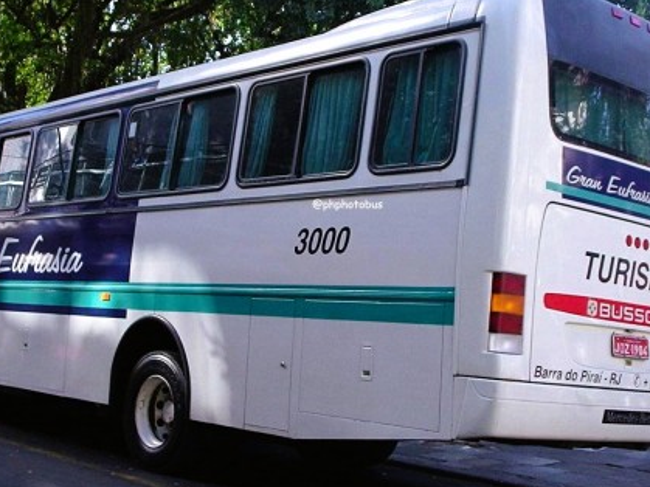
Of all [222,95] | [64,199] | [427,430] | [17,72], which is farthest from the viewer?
[17,72]

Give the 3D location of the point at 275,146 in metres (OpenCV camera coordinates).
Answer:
(-0.37, -0.72, 7.74)

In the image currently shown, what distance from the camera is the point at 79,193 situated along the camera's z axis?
31.9 ft

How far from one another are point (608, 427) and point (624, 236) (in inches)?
48.8

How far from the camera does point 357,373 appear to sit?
22.0ft

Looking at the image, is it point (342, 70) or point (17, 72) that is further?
point (17, 72)

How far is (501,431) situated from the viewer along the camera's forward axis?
5.99m

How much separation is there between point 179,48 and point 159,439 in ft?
41.8

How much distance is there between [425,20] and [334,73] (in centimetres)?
89

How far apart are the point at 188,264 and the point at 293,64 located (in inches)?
71.4

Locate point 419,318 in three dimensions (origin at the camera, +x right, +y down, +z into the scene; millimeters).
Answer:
(577, 460, 6383)

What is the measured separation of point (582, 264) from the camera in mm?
6545

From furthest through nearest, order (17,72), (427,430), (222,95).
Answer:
(17,72), (222,95), (427,430)

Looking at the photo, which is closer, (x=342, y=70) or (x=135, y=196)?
(x=342, y=70)

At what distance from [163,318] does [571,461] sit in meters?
4.48

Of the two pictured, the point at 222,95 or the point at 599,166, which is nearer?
the point at 599,166

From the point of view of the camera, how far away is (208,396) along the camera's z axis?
25.9 feet

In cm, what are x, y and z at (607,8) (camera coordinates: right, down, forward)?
(190, -158, 711)

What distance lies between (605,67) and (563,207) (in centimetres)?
112

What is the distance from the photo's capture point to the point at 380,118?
22.7ft

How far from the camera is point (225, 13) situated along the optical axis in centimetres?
1876

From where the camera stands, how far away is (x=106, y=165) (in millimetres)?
9452

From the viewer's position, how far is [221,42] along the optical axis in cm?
2016
